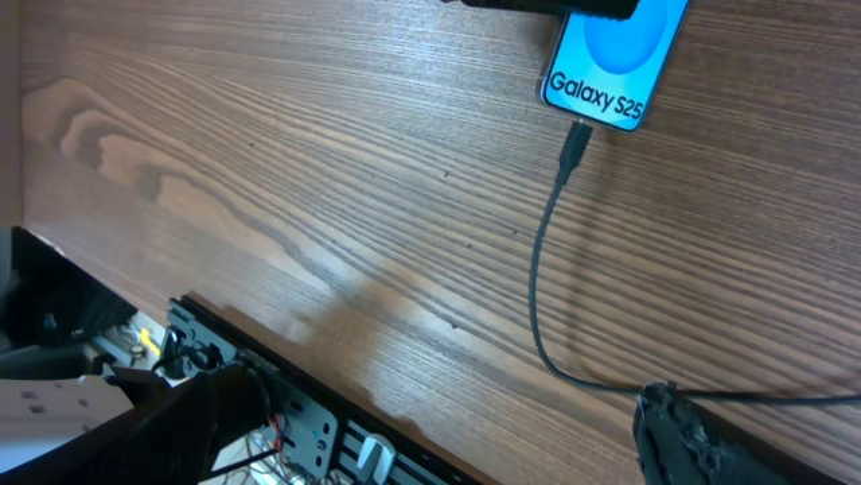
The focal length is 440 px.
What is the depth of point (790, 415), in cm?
23.1
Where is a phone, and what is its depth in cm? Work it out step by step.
Position in the image: (608, 61)
Edge pixels: (563, 32), (663, 69)
Size in the image = sqrt((663 - 563)^2 + (69 - 32)^2) = 107 px
Real size ≈ 5.3 cm
Depth = focal length * real size / size in the image = 440 * 5.3 / 107 = 21.8 cm
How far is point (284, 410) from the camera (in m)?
0.375
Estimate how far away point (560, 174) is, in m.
0.271
